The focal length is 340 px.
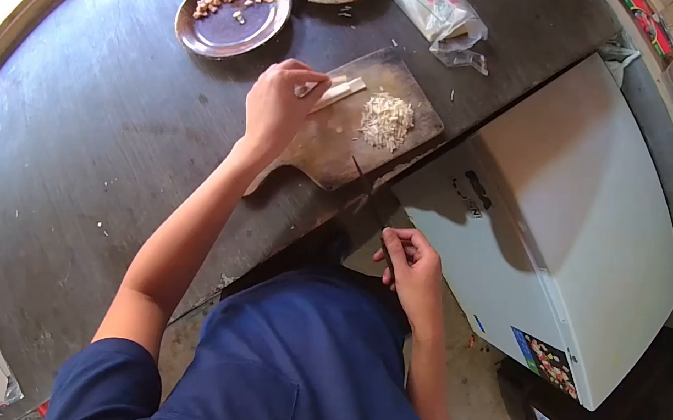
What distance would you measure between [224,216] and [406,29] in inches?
16.92

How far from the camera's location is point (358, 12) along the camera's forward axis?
1.673ft

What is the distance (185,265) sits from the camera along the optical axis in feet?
1.199

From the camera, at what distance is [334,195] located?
487 millimetres

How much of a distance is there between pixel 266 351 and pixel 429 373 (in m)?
0.220

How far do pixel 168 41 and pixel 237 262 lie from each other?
40.3 centimetres

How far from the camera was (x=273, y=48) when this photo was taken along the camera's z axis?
0.494 meters

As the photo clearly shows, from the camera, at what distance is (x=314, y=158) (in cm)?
47.8

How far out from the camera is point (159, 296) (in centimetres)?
34.4

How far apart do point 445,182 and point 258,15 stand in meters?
0.619

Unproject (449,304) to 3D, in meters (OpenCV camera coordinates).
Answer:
(0.495, 0.404, 1.372)

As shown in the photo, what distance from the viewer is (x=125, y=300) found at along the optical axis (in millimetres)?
307

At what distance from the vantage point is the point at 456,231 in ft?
3.264

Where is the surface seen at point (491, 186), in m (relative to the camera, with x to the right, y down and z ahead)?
(0.332, -0.053, 0.669)

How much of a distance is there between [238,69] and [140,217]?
0.282 m

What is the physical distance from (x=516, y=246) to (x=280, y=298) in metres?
0.543

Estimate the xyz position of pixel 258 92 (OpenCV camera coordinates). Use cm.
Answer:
(-9.4, -14.8, 39.5)

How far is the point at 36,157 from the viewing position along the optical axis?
46.5 centimetres

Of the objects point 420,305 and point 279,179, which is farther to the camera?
point 279,179
